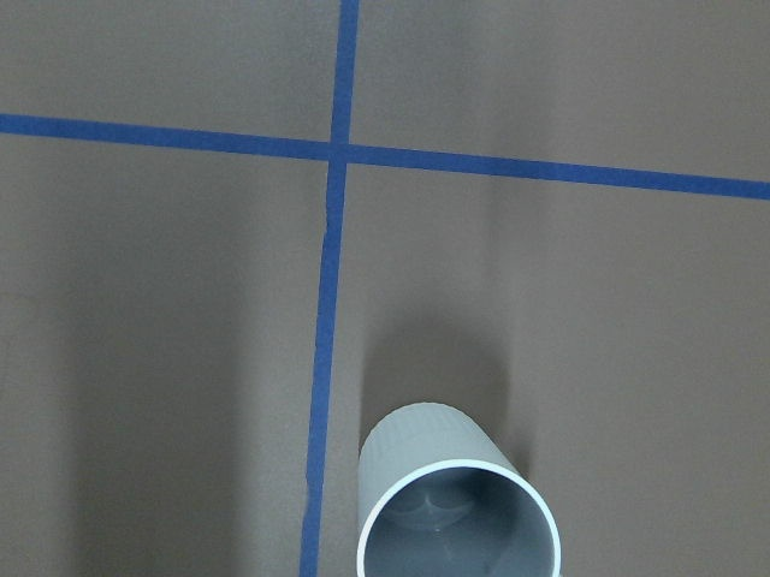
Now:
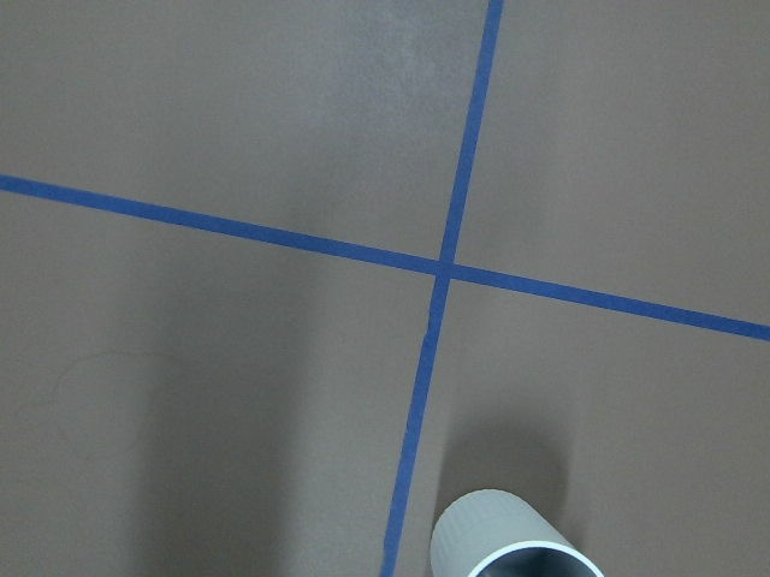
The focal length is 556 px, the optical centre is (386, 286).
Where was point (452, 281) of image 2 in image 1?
[350, 166]
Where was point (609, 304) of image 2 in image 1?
[541, 174]
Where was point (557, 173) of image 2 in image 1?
[466, 18]
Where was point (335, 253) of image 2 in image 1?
[201, 147]
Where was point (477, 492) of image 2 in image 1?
[403, 408]
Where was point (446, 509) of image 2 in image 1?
[371, 431]
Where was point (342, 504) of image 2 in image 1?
[251, 439]
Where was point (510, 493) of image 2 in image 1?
[443, 404]
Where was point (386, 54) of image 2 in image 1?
out of view
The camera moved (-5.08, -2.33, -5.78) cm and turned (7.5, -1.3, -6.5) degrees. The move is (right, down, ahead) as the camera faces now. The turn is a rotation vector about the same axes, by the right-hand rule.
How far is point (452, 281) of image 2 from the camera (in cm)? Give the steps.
Same point in image 1: (350, 166)
Lens distortion: small
Corrected for the turn = (350, 166) rotated by (-7.5, 1.3, 6.5) degrees = (373, 238)
Shift in x = 373 − 452 = -79 px
Pixels from centre = 373 − 386 = -13 px
Depth = (focal length × move right − pixels from centre × move ahead) / shift = (556 × (-5.08) − (-13) × (-5.78)) / (-79) = (-2824.48 − 75.14) / (-79) = -2899.62 / (-79) = 36.7 cm
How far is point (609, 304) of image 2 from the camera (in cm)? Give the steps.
Same point in image 1: (541, 174)
Lens distortion: small
Corrected for the turn = (541, 174) rotated by (-7.5, 1.3, 6.5) degrees = (560, 266)
Shift in x = 560 − 609 = -49 px
Pixels from centre = 560 − 386 = 174 px
Depth = (focal length × move right − pixels from centre × move ahead) / shift = (556 × (-5.08) − 174 × (-5.78)) / (-49) = (-2824.48 − (-1005.72)) / (-49) = -1818.76 / (-49) = 37.1 cm
